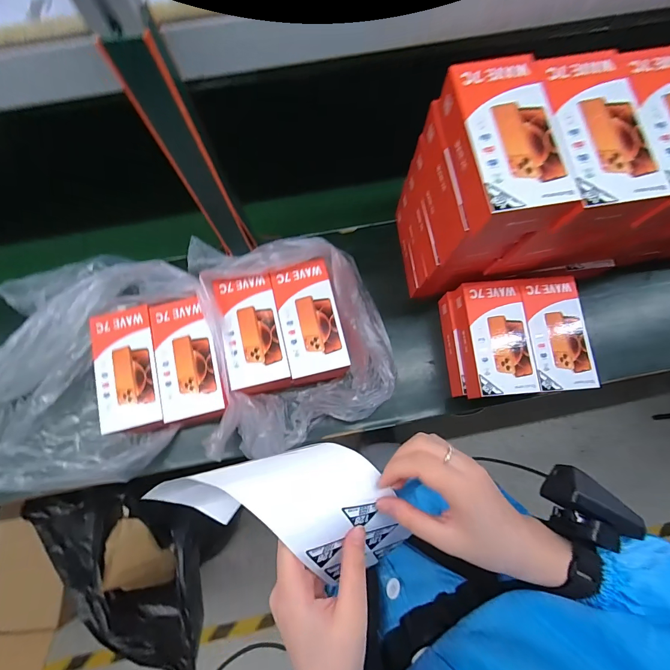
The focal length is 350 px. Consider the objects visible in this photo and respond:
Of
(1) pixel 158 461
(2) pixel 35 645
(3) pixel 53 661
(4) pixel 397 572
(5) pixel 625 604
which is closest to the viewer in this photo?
(5) pixel 625 604

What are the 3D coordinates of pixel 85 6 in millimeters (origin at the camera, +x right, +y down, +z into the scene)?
(-183, -242, 260)

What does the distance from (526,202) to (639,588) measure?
0.332m

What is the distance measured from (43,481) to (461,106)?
75.6 cm

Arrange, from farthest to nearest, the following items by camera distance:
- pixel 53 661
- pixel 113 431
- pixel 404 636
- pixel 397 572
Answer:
pixel 53 661 > pixel 113 431 > pixel 397 572 > pixel 404 636

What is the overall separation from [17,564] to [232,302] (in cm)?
102.3

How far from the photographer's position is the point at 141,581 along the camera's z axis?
0.809 meters

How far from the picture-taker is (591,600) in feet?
0.872

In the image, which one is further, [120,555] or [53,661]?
[53,661]

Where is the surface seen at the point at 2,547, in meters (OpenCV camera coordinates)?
(-0.887, 0.566, 0.943)

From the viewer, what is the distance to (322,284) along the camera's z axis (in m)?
0.568

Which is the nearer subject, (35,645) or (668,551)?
(668,551)

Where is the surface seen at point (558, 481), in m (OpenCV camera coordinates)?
(0.179, 0.117, 0.283)

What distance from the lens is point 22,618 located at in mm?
914

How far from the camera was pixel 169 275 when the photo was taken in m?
0.526

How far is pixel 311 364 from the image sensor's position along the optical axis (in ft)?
1.770

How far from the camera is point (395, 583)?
406 millimetres

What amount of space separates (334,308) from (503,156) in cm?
29.8

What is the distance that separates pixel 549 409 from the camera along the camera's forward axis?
1.404 metres

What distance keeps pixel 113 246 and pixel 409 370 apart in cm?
66.6

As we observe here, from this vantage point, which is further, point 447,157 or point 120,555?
point 120,555

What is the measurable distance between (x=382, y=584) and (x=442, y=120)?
1.825 feet

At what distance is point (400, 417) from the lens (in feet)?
2.054
